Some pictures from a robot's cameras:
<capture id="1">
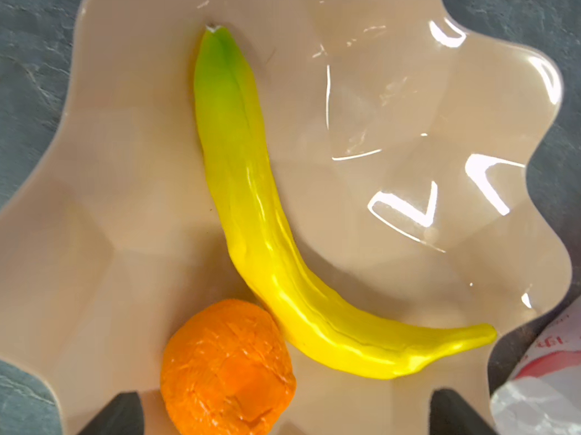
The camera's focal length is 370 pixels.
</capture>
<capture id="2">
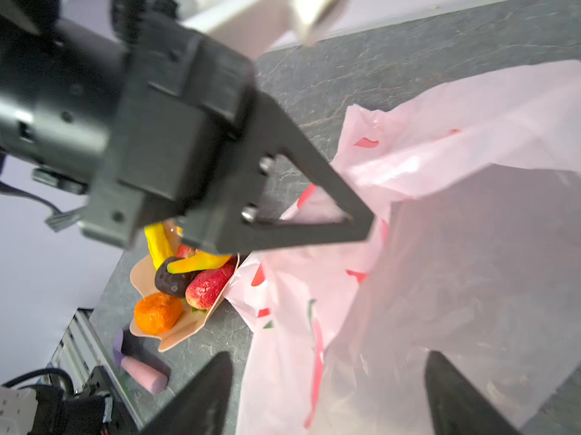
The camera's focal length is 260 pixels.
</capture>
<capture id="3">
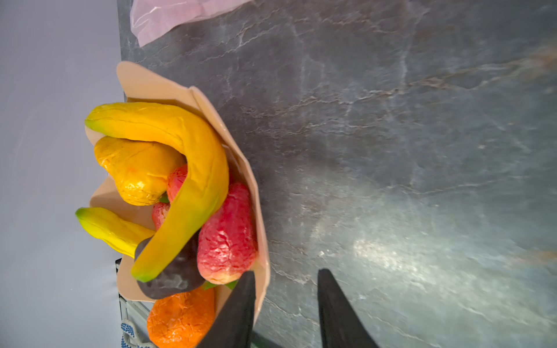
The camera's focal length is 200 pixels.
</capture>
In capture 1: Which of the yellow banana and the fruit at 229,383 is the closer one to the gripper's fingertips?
The fruit

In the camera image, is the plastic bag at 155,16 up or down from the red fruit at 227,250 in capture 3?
Up

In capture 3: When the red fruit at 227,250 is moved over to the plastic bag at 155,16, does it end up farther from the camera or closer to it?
Farther

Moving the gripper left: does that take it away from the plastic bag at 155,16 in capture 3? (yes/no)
No

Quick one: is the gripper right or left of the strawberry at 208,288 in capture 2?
Right

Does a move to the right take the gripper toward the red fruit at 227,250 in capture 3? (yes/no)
No

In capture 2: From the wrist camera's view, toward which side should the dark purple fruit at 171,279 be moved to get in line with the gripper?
Right

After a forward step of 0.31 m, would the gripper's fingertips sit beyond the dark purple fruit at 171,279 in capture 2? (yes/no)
Yes

